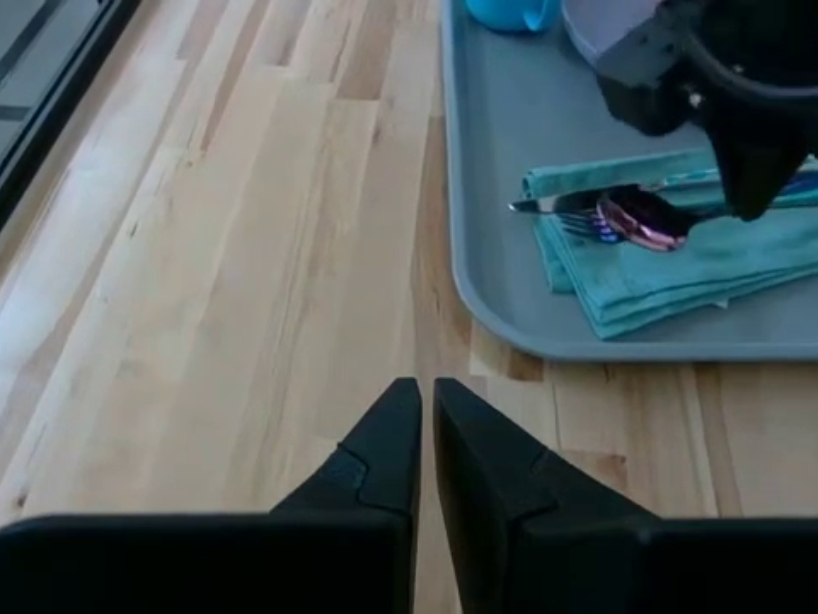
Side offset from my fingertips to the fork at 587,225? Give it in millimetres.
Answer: 126 right
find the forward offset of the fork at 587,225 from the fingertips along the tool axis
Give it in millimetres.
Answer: 270
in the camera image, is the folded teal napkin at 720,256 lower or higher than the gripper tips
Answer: higher
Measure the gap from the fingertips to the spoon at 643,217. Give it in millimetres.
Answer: 312
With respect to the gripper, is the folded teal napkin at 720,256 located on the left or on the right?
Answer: right
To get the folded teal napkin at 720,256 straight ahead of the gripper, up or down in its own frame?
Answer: down
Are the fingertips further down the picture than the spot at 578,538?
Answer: no
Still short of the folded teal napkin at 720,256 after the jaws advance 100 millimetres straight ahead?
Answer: yes
